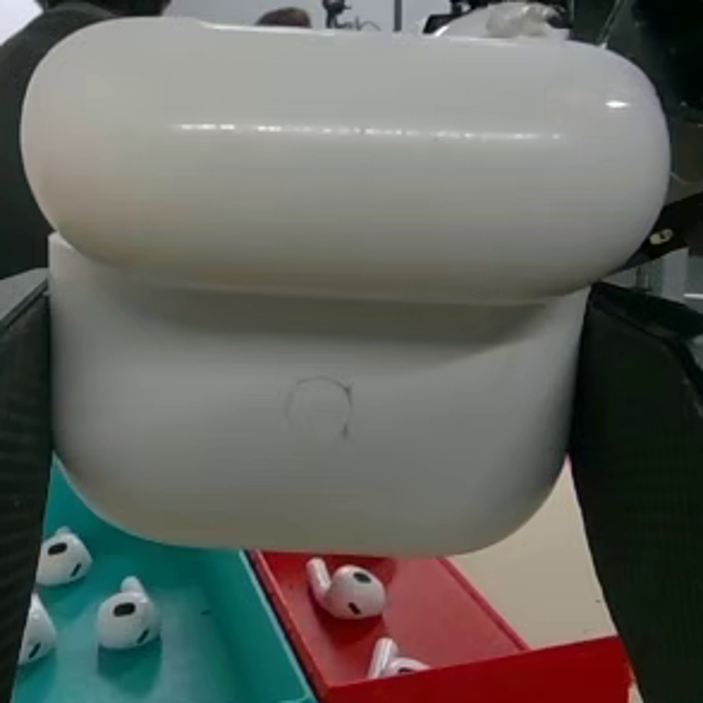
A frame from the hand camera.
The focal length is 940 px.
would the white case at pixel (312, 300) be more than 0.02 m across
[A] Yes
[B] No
A
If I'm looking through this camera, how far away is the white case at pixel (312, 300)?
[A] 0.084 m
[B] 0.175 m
A
